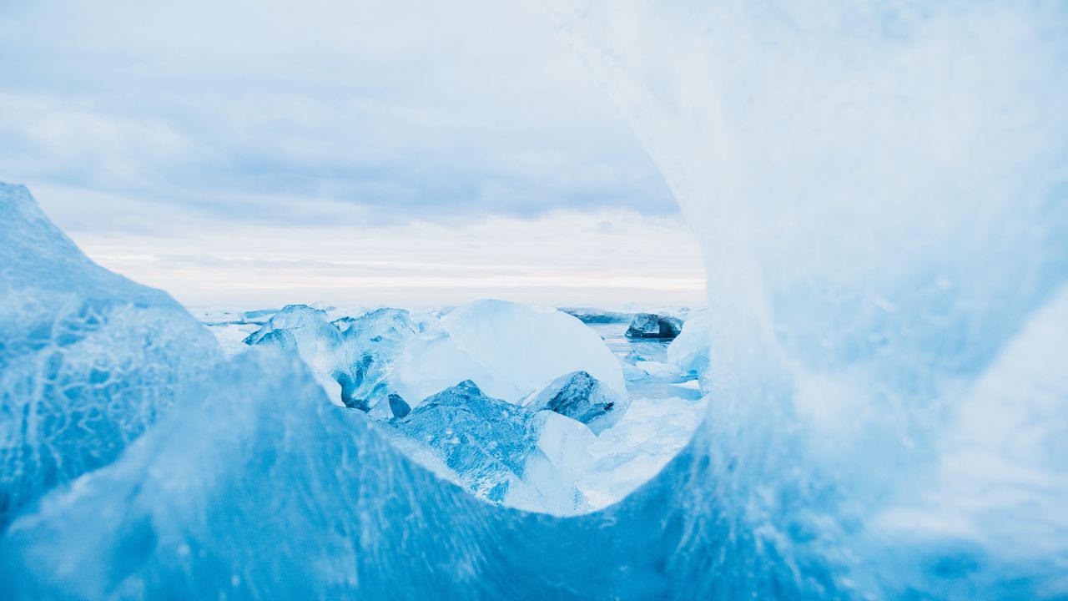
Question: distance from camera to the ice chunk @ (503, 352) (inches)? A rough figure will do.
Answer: about 105 in

